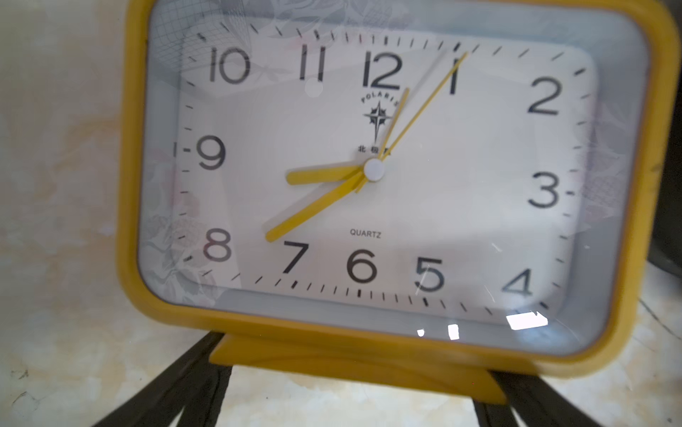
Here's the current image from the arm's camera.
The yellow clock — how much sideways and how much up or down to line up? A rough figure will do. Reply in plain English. 16 mm right and 62 mm up, roughly.
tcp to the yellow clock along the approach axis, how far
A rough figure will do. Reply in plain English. 14 mm.
